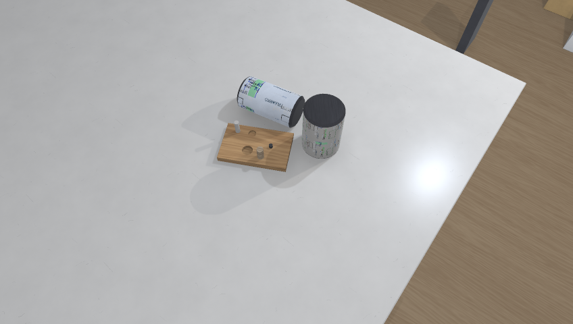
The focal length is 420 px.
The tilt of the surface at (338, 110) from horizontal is 0°.
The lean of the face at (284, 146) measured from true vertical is 90°.
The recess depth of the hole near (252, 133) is 0.005 m.
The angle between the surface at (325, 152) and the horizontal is 90°.
